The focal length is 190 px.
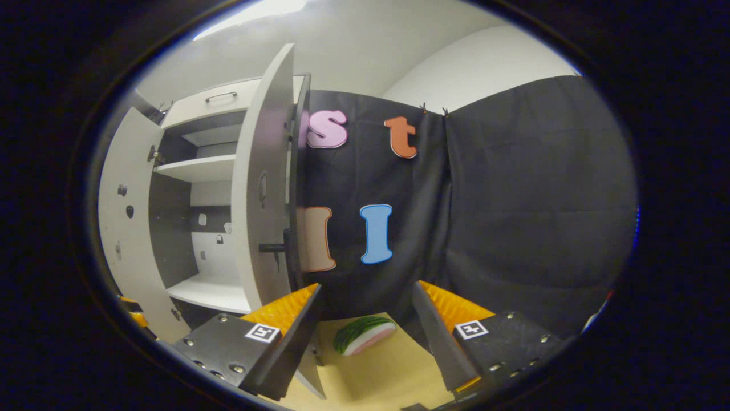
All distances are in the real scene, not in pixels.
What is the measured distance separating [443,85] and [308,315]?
1783 mm

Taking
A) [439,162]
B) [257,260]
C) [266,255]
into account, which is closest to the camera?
[257,260]

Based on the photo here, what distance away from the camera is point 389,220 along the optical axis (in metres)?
0.886

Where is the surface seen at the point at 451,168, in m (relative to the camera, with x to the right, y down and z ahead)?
(0.532, -0.289, 1.008)

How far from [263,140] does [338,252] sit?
0.702 meters

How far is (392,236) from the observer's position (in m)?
0.897

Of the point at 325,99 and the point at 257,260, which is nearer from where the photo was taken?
the point at 257,260

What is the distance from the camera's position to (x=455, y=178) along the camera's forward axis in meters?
0.977

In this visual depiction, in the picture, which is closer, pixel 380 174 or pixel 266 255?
pixel 266 255

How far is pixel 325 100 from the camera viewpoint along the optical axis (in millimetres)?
779

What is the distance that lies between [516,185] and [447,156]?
1.635 ft

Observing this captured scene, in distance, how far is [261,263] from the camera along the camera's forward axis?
0.166 m

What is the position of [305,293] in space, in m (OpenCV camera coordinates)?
(-0.049, 0.077, 0.129)

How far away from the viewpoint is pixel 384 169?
87.7 centimetres

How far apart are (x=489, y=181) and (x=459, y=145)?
33.0cm

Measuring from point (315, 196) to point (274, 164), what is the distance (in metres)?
0.520

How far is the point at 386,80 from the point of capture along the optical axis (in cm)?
185.0

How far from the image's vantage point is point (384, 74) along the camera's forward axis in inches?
67.25

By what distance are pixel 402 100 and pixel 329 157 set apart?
1528 mm

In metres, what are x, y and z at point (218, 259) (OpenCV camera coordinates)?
(-0.605, 0.233, 0.546)

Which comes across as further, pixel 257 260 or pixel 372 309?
pixel 372 309

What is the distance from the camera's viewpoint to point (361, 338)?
524 millimetres

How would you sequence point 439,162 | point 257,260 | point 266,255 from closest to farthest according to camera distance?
point 257,260 → point 266,255 → point 439,162
